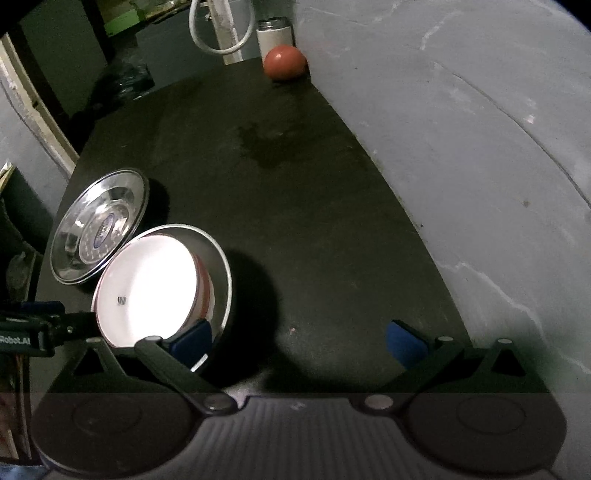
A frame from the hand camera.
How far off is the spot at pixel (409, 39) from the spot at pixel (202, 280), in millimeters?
Roughly 225 millimetres
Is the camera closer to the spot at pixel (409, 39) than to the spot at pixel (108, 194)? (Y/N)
Y
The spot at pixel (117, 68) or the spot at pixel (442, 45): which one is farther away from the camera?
The spot at pixel (117, 68)
